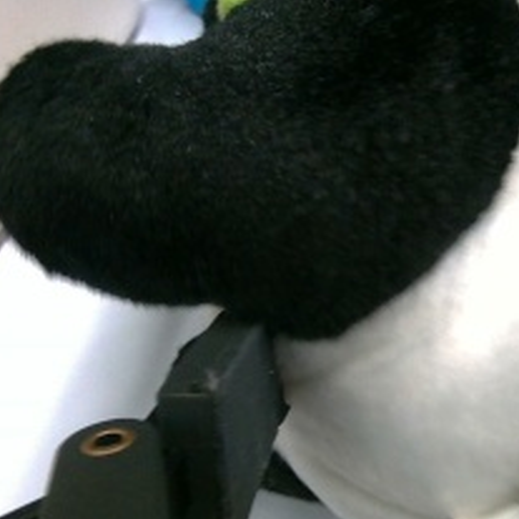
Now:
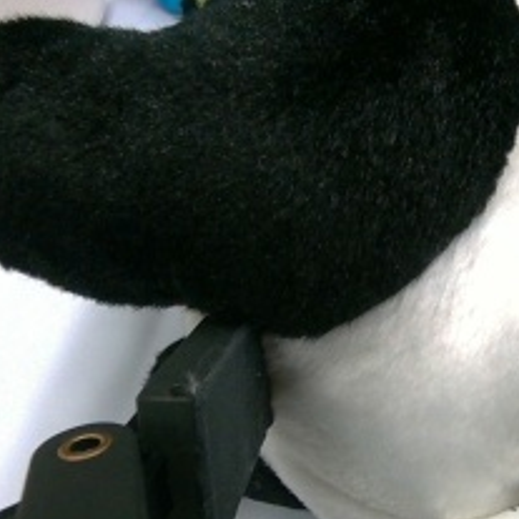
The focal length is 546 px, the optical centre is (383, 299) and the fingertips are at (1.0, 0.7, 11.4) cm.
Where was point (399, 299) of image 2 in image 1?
[413, 293]
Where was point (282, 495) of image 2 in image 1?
[296, 489]
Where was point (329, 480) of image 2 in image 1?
[343, 473]
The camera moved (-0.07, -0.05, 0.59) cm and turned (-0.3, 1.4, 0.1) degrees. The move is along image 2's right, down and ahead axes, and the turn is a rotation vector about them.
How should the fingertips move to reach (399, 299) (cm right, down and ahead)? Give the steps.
Match in image 1: (413, 293)
Lens distortion: small
Corrected for the turn = (413, 293) rotated by (0.3, -1.4, -0.1) degrees = (400, 290)
Shift in y = 290 − 299 = -9 px, too small to triangulate
Estimated depth ≈ 9.7 cm
Right of the camera = (x − centre x) × depth ÷ focal length = (399 − 383) × 9.7 ÷ 546 = 0.3 cm
Down from the camera = (y − centre y) × depth ÷ focal length = (299 − 299) × 9.7 ÷ 546 = 0.0 cm
Offset = (right, down, depth) − fingertips = (0.3, 0.0, 9.7) − (1.0, 0.7, 11.4) = (-0.7, -0.7, -1.7) cm
Between the fingers? maybe
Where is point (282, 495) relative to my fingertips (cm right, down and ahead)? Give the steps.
Match in image 1: (296, 489)
Lens distortion: small
Corrected for the turn = (296, 489) rotated by (0.3, -1.4, -0.1) degrees = (283, 487)
Shift in y = 487 − 495 = -8 px, too small to triangulate
Estimated depth ≈ 18.2 cm
Right of the camera = (x − centre x) × depth ÷ focal length = (282 − 383) × 18.2 ÷ 546 = -3.4 cm
Down from the camera = (y − centre y) × depth ÷ focal length = (495 − 299) × 18.2 ÷ 546 = 6.5 cm
Offset = (right, down, depth) − fingertips = (-3.4, 6.5, 18.2) − (1.0, 0.7, 11.4) = (-4.4, 5.8, 6.8) cm
Between the fingers? no
